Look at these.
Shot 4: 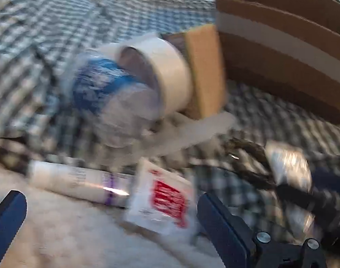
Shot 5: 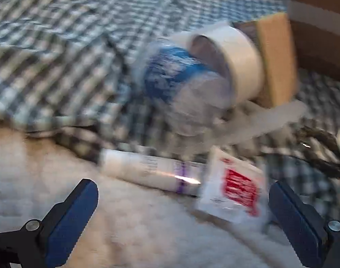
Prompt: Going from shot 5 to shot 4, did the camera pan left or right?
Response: right

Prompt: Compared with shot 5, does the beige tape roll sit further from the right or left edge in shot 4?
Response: right

